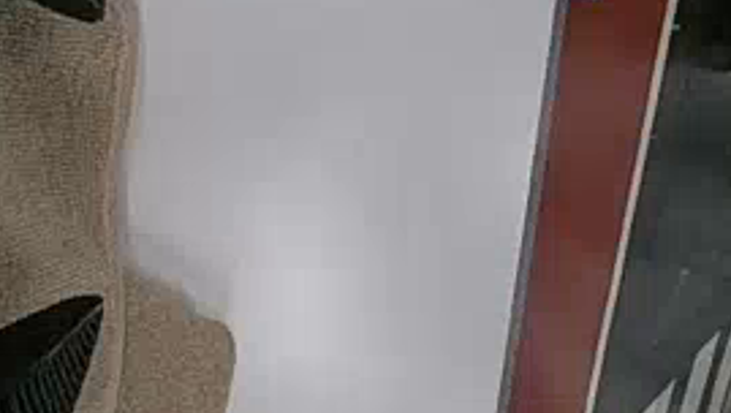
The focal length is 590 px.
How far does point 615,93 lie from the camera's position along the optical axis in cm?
243.5

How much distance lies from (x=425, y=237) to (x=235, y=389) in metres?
0.158

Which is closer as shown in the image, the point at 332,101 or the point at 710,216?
the point at 332,101

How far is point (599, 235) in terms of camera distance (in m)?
2.746

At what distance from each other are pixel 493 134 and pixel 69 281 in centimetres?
29.6

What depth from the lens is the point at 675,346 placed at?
165.62 inches

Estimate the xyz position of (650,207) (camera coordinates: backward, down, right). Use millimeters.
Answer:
(-3133, 2, 1471)

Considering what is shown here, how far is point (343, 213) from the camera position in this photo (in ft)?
1.123

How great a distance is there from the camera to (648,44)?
8.287ft

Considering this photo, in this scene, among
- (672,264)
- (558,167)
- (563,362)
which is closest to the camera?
(558,167)

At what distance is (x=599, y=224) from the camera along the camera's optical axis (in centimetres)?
271.1

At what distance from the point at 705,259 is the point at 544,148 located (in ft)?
8.615

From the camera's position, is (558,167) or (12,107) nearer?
(12,107)

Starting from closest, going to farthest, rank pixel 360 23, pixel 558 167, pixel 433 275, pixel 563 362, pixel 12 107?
pixel 12 107
pixel 360 23
pixel 433 275
pixel 558 167
pixel 563 362

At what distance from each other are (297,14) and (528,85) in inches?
8.71

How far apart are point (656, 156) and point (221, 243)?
10.202 ft

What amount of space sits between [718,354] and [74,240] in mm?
5926

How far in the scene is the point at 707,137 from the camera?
11.334 ft

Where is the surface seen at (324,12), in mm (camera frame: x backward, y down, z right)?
(-287, -97, -21)

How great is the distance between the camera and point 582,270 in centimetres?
273.0

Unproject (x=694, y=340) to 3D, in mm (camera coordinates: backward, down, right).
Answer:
(-4517, 976, 2396)

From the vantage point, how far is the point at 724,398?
573.8 centimetres

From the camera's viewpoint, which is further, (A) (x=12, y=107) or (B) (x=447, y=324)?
(B) (x=447, y=324)
